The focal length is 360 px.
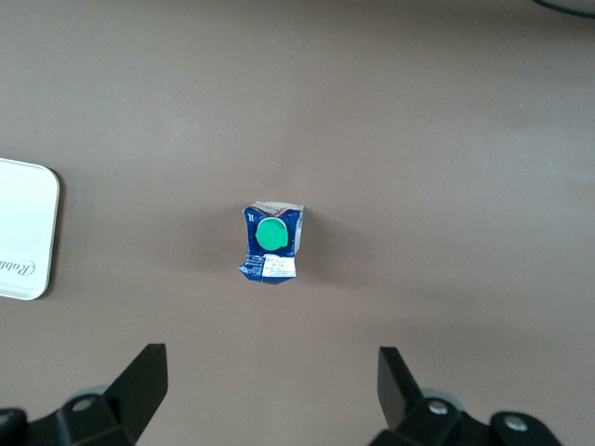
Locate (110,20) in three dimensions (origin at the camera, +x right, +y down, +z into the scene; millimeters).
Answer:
(-290, -311, 544)

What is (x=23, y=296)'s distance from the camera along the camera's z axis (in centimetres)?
58.1

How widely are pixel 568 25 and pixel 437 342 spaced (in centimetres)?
52.5

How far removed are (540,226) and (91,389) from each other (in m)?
0.79

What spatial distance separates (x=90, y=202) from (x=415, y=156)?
519 mm

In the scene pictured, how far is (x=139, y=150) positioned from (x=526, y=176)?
0.61 m

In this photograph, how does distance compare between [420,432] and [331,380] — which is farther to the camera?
[331,380]

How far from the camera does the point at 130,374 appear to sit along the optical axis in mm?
123

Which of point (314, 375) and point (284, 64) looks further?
point (314, 375)

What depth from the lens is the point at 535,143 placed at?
55.3 cm

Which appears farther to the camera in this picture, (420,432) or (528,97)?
(528,97)

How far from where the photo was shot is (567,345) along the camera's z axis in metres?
0.58

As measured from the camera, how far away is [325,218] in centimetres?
56.9

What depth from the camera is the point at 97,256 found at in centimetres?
58.2

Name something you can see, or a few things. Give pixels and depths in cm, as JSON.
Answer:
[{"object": "milk", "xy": [271, 243], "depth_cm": 37.8}]

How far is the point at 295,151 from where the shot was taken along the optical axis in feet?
1.84

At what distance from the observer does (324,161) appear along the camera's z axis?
0.56 meters

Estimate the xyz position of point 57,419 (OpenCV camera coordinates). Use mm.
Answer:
(-68, 55, 100)
